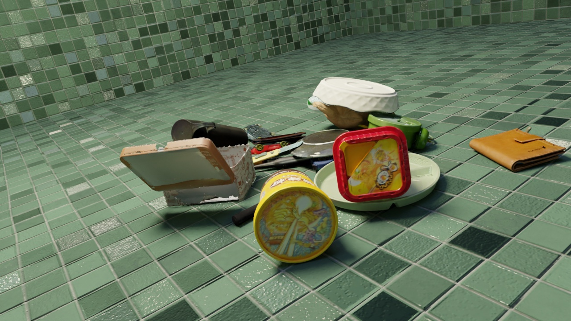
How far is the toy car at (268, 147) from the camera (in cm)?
102.2
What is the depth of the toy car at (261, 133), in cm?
115.3
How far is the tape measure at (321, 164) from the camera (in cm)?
88.6
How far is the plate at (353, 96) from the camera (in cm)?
97.7
